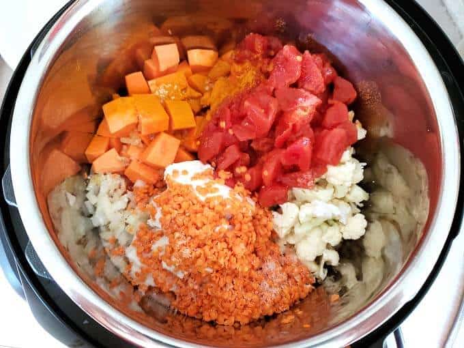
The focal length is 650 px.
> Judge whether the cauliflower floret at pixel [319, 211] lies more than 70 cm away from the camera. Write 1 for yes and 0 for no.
0
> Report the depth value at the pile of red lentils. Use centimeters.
42.5 cm.
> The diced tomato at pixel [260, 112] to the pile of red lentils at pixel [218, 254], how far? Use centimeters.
10.1 cm.
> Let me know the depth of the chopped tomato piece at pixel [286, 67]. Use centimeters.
45.7 cm.
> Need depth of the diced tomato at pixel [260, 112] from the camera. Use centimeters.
44.5 cm.
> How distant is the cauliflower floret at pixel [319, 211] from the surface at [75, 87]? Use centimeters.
18.5 cm.
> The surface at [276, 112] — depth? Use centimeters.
44.7 cm.
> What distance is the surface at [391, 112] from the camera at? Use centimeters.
44.5 cm.
